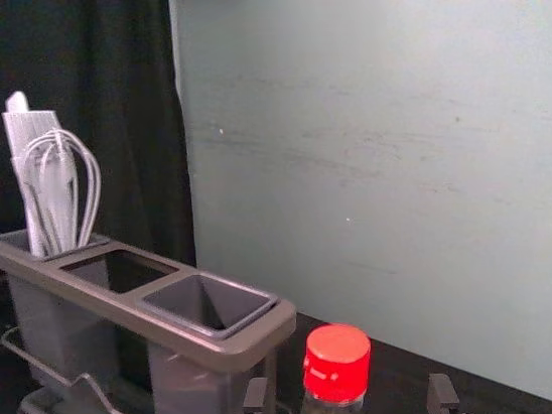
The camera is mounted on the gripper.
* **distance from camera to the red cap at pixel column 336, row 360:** 0.164 metres.
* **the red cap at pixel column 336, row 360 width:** 0.027 metres.
